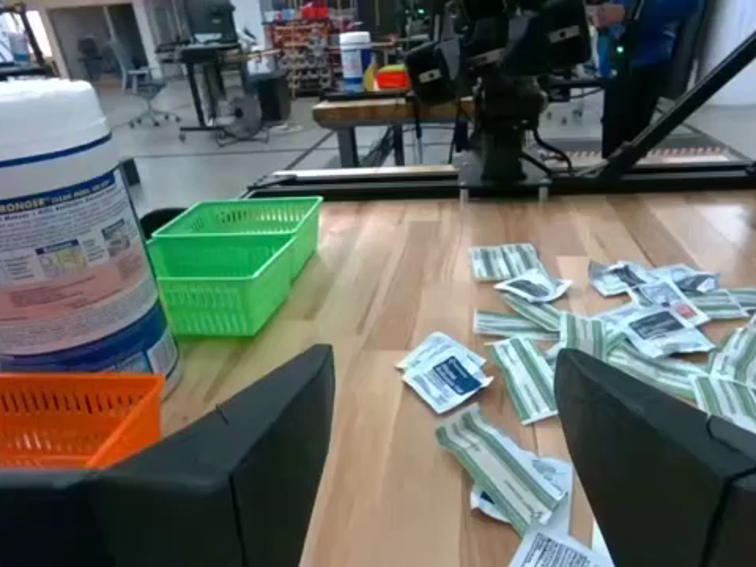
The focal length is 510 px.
the depth at the green-and-white strip at (501, 470)?

29.0 centimeters.

The green-and-white strip at (501, 470) — how long is it?

8.5 centimeters.

